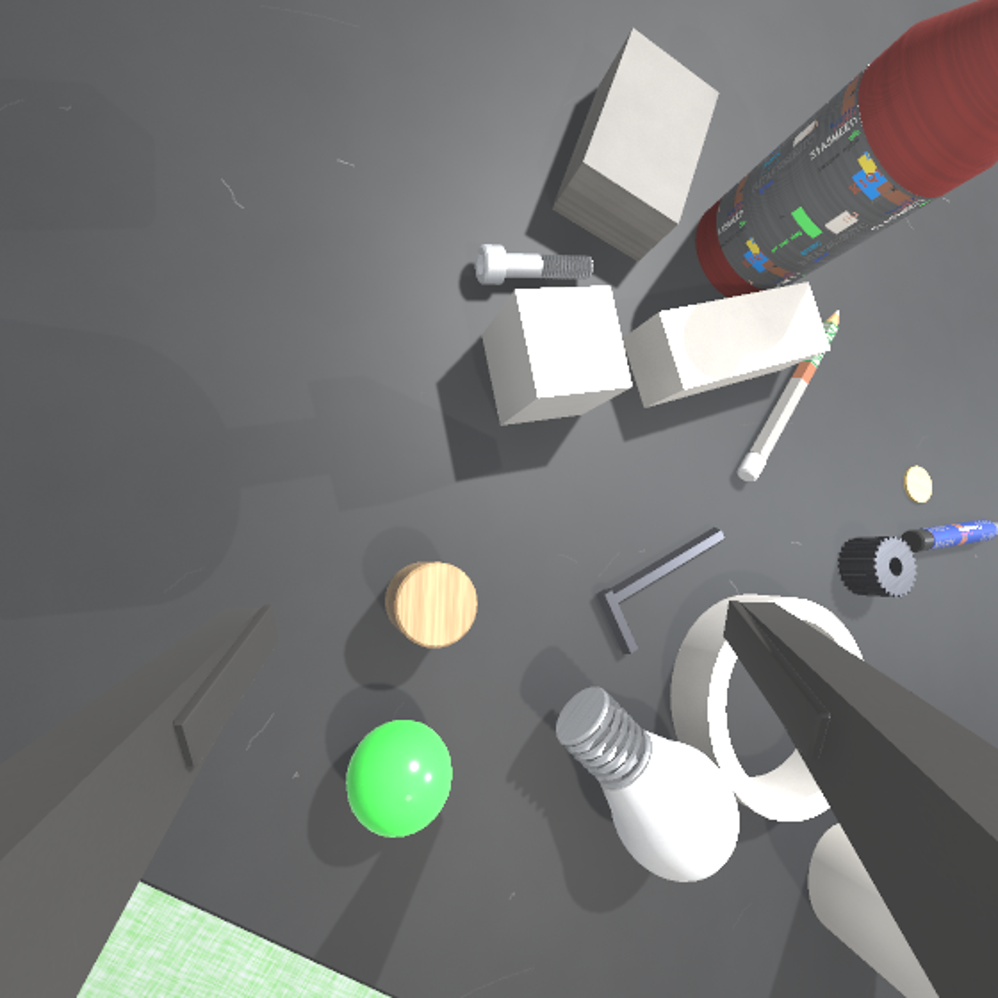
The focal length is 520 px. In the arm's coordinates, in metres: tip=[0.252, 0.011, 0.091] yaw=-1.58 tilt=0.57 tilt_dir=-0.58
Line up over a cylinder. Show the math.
Cylinder: at (432, 603)
Where the gripper would land: (443, 601)
Offset right in the picture ≈ -0.004 m
Offset up in the picture ≈ -0.001 m
Picture right, in the arm's axes = (cos(yaw), sin(yaw)) = (cos(-1.58), sin(-1.58)) = (-0.009, -1.000)
Picture up, in the arm's axes = (-sin(yaw), cos(yaw)) = (1.000, -0.009)
Move = offset right × picture right + offset up × picture up = -0.004 × (-0.009, -1.000) + (-0.001) × (1.000, -0.009) = (-0.001, 0.004) m
Target = tip + move = (0.252, 0.011) + (-0.001, 0.004) = (0.251, 0.015) m
Distance to move = √((-0.001)² + 0.004²) = 0.004 m
Lined up before moving (within 0.02 m)? 0.004 < 0.02, so yes
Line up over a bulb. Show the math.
Bulb: at (653, 788)
Where the gripper would land: (443, 601)
Offset right in the picture ≈ 0.074 m
Offset up in the picture ≈ -0.068 m
Picture right, in the arm's axes = (cos(yaw), sin(yaw)) = (cos(-1.58), sin(-1.58)) = (-0.009, -1.000)
Picture up, in the arm's axes = (-sin(yaw), cos(yaw)) = (1.000, -0.009)
Move = offset right × picture right + offset up × picture up = 0.074 × (-0.009, -1.000) + (-0.068) × (1.000, -0.009) = (-0.069, -0.073) m
Target = tip + move = (0.252, 0.011) + (-0.069, -0.073) = (0.183, -0.062) m
Distance to move = √((-0.069)² + (-0.073)²) = 0.100 m
Lined up before moving (within 0.02 m)? 0.100 ≥ 0.02, so no
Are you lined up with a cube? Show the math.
Cube: at (555, 353)
Where the gripper would land: (443, 601)
Offset right in the picture ≈ 0.039 m
Offset up in the picture ≈ 0.087 m
Picture right, in the arm's axes = (cos(yaw), sin(yaw)) = (cos(-1.58), sin(-1.58)) = (-0.009, -1.000)
Picture up, in the arm's axes = (-sin(yaw), cos(yaw)) = (1.000, -0.009)
Move = offset right × picture right + offset up × picture up = 0.039 × (-0.009, -1.000) + 0.087 × (1.000, -0.009) = (0.087, -0.040) m
Target = tip + move = (0.252, 0.011) + (0.087, -0.040) = (0.339, -0.029) m
Distance to move = √(0.087² + (-0.040)²) = 0.096 m
Lined up (within 0.02 m)? 0.096 ≥ 0.02, so no
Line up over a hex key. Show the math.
Hex key: at (647, 580)
Where the gripper would land: (443, 601)
Offset right in the picture ≈ 0.097 m
Offset up in the picture ≈ 0.004 m
Picture right, in the arm's axes = (cos(yaw), sin(yaw)) = (cos(-1.58), sin(-1.58)) = (-0.009, -1.000)
Picture up, in the arm's axes = (-sin(yaw), cos(yaw)) = (1.000, -0.009)
Move = offset right × picture right + offset up × picture up = 0.097 × (-0.009, -1.000) + 0.004 × (1.000, -0.009) = (0.003, -0.097) m
Target = tip + move = (0.252, 0.011) + (0.003, -0.097) = (0.255, -0.086) m
Distance to move = √(0.003² + (-0.097)²) = 0.097 m
Lined up before moving (within 0.02 m)? 0.097 ≥ 0.02, so no
